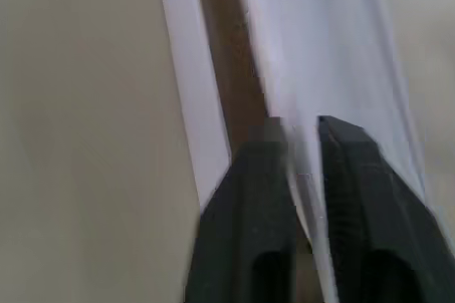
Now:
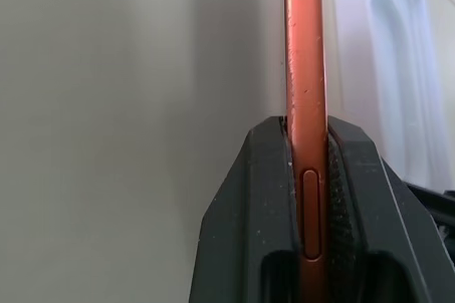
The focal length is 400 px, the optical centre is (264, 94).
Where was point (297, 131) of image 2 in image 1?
moved
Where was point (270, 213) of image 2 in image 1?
on the gripper
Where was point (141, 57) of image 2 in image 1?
out of view
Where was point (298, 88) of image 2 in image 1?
moved
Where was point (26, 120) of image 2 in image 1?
out of view
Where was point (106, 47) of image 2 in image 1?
out of view
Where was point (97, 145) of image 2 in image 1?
out of view
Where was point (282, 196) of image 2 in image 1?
on the gripper
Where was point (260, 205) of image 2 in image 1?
on the gripper
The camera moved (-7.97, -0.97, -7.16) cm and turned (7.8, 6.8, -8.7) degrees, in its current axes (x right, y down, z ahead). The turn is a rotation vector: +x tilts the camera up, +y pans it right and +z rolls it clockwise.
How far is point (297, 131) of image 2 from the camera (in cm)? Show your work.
In image 1: it moved, so can't triangulate
Depth by eye: about 7.8 cm
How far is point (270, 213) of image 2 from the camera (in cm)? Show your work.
In image 1: it moves with the camera, so can't triangulate
Depth by eye: about 6.1 cm
